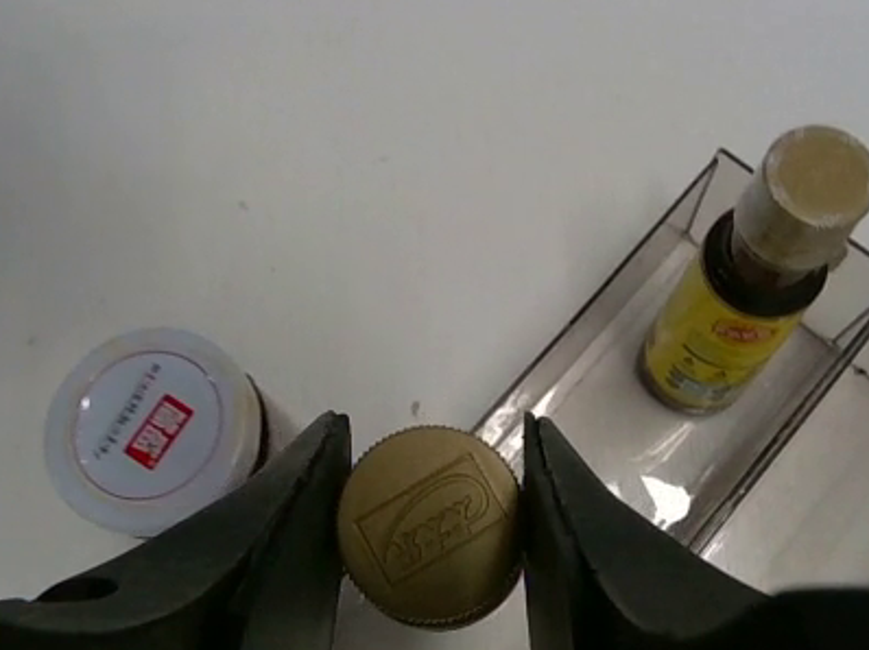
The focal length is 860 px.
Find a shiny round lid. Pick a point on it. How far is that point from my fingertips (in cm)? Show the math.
Where the fingertips would meet: pixel (438, 437), depth ≈ 14.9 cm
Shiny round lid: pixel (426, 509), depth ≈ 12.1 cm
Ahead = object depth − fingertip depth = 12.1 − 14.9 = -2.8 cm
Right of the fingertips ≈ 0.0 cm
Down from the fingertips ≈ 0.7 cm
Distance = √(ahead² + right² + down²) = √((-2.8)² + 0.0² + 0.7²) = 2.9 cm
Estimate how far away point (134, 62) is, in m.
0.402
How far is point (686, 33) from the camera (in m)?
0.400
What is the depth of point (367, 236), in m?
0.370
